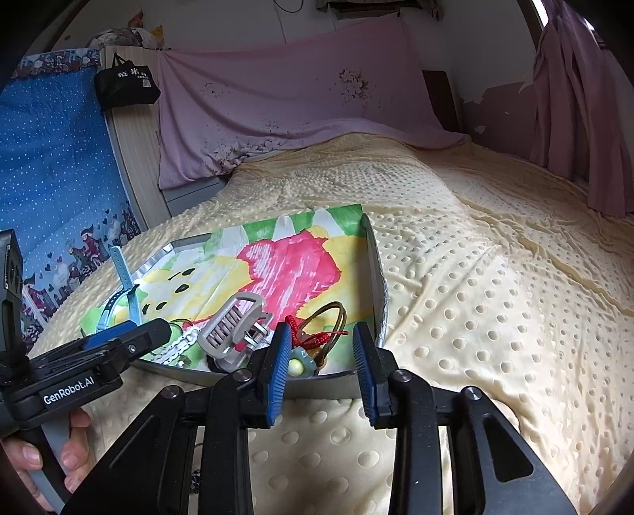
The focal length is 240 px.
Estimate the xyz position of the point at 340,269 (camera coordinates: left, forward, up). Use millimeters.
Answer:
(-23, 265, -3)

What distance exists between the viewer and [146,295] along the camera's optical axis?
292 millimetres

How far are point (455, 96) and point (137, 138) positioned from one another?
1961mm

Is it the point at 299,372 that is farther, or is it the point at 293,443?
the point at 299,372

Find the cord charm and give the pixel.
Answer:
[313,345]

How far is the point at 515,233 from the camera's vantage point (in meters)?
0.34

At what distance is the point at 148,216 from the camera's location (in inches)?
44.50

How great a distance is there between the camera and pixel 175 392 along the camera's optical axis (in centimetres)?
6.2

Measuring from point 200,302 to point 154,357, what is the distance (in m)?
0.09

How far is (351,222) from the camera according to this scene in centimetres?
31.9

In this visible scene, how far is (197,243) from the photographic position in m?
0.38

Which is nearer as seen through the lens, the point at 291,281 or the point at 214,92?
the point at 291,281

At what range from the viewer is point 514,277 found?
19.4 cm

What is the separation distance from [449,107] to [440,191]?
1245 mm

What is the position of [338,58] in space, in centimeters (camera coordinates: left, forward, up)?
(-12.0, 108.6, 128.6)

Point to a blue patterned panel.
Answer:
(51, 158)

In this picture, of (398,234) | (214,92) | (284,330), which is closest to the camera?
(284,330)

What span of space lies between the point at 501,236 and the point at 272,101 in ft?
4.61

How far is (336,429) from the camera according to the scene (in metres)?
0.12
